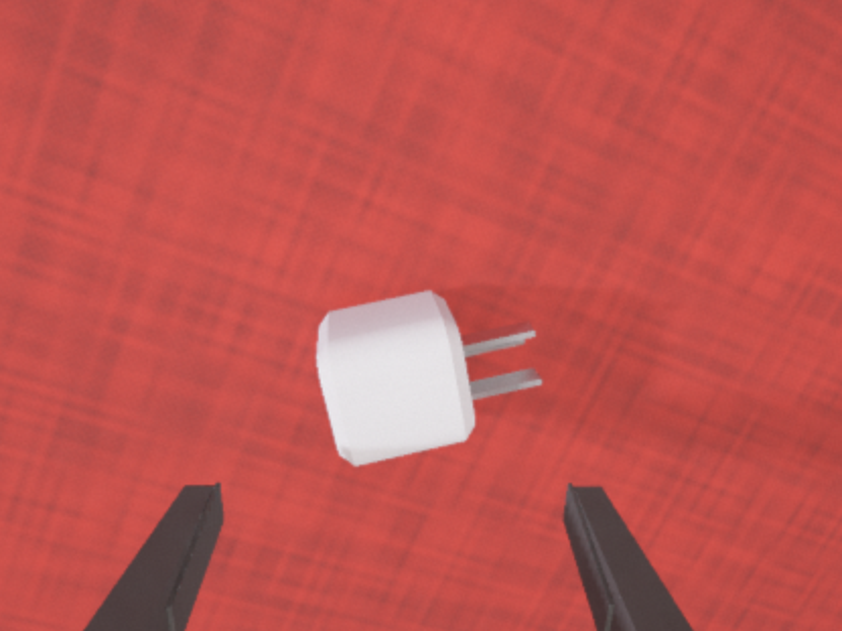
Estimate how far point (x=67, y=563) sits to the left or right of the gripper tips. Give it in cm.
9.2cm left
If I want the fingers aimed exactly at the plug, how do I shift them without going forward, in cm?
0.2cm right; 1.8cm up
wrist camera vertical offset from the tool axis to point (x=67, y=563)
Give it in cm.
5.0cm down
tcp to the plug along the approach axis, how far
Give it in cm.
around 1.8cm
